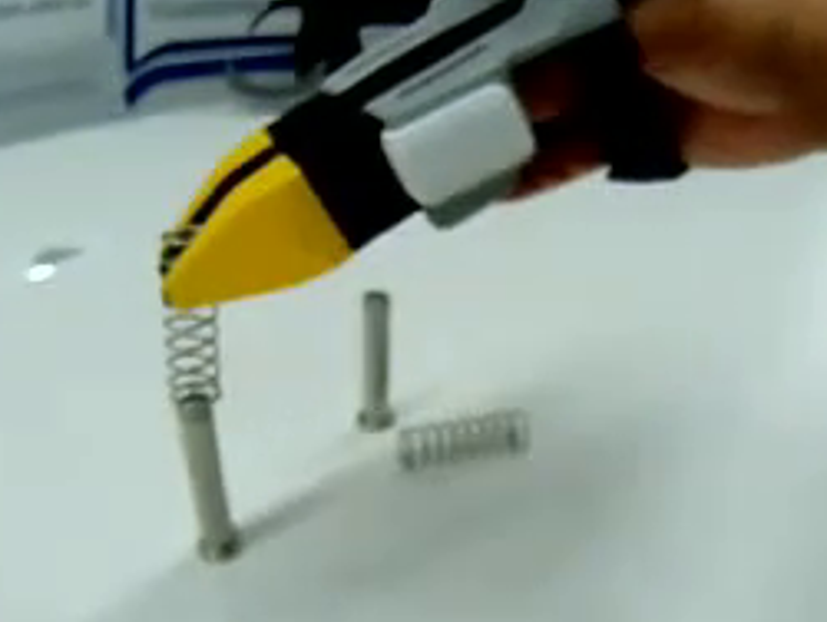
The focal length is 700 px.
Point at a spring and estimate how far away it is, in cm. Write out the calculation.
Position in the image: (454, 441)
Edges: (397, 451), (528, 427)
Apparent size = sqrt((528 - 397)^2 + (451 - 427)^2) = 133 px
True size ≈ 5.4 cm
Depth = focal length * true size / apparent size = 700 * 5.4 / 133 = 28.4 cm
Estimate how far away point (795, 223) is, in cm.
68.6
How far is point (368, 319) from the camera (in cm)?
27.1
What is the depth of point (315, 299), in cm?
40.6
